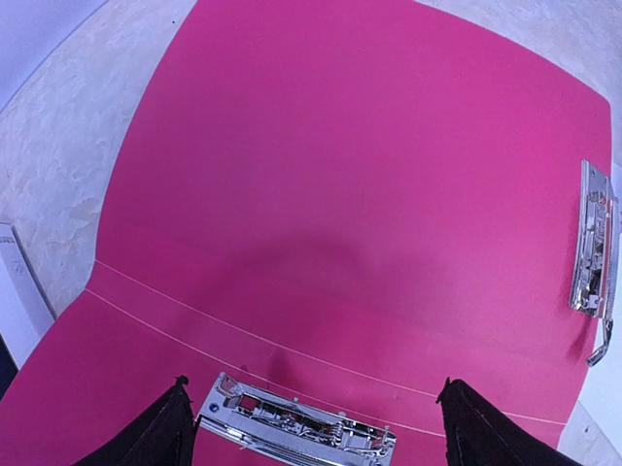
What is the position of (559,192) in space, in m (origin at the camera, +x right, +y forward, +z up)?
(0.153, 0.174, 0.025)

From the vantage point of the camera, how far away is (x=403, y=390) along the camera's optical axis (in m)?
0.162

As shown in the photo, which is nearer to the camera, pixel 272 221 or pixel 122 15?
pixel 272 221

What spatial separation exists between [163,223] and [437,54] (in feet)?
0.678

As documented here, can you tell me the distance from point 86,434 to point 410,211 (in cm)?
24.1

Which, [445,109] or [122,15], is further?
[122,15]

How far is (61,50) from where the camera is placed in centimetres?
24.4

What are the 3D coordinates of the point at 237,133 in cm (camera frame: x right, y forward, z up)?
(-4.5, 19.8, 6.1)

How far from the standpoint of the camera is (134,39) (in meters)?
0.232

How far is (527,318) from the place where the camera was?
0.162 metres

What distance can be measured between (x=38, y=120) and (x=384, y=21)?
0.984 feet

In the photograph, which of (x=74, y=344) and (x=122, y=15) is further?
(x=122, y=15)

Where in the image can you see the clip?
[296,430]

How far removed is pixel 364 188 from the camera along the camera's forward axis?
18.4 centimetres

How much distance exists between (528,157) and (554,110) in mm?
51

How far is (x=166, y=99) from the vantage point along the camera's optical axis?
21.1cm

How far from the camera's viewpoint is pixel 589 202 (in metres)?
0.170

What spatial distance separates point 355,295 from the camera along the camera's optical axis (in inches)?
6.86
